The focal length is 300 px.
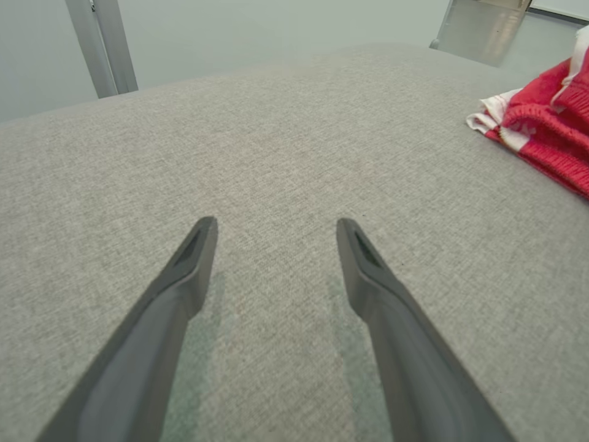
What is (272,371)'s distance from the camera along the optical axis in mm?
97

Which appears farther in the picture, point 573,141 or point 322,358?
point 573,141

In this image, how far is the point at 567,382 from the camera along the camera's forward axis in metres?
0.11

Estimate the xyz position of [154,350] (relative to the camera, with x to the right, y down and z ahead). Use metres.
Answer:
(-0.030, 0.028, 0.061)

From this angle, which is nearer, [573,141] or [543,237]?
[543,237]

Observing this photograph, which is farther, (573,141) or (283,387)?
(573,141)

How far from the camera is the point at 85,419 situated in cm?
4.7

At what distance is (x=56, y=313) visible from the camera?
9.8 cm

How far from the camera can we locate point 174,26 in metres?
0.50

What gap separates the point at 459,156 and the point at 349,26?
0.72 m

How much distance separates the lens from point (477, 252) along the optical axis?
0.15 m

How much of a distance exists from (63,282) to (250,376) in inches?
3.13

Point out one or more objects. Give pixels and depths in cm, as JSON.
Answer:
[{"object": "garment", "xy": [583, 129], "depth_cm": 20.2}, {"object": "metal post", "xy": [99, 51], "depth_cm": 44.4}]

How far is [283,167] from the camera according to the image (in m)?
0.17

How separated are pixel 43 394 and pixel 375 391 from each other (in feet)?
0.33

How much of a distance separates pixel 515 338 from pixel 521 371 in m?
0.01

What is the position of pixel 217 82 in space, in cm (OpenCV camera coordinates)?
(-7.6, -13.7, 28.6)

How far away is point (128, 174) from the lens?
0.514ft
